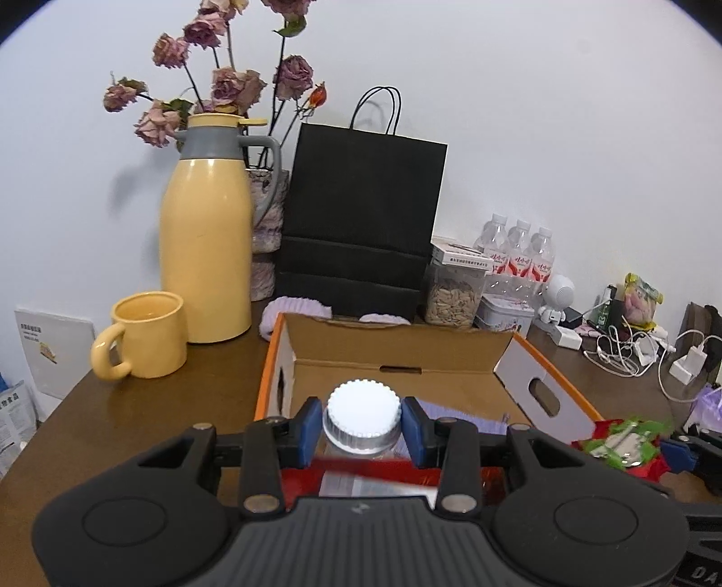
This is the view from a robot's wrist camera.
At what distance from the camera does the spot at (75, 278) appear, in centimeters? 63.5 centimeters.
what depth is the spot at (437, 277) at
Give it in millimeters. 575 millimeters.
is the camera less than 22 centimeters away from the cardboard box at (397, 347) No.
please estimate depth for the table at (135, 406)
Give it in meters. 0.291 meters.
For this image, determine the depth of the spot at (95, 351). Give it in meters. 0.269 meters.
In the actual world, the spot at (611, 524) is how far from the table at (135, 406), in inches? 15.1 inches.
